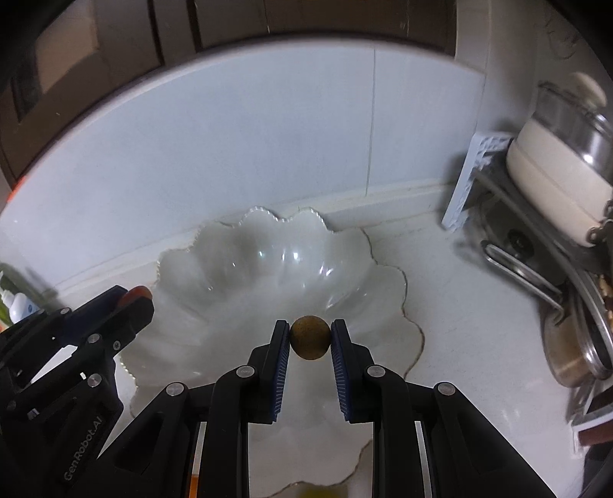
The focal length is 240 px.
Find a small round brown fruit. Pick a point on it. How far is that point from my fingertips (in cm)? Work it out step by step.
Where the fingertips would meet: at (312, 328), depth ~ 12.9 cm
Small round brown fruit: at (309, 337), depth ~ 11.0 cm
Forward = object depth - fingertip depth = 11.0 - 12.9 = -1.9 cm
Right of the fingertips ~ -0.1 cm
Down from the fingertips ~ -0.1 cm
Distance = sqrt(forward**2 + right**2 + down**2) = sqrt((-1.9)**2 + (-0.1)**2 + (-0.1)**2) = 1.9 cm
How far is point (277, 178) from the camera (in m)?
0.259
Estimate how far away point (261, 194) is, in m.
0.271
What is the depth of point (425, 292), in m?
0.269
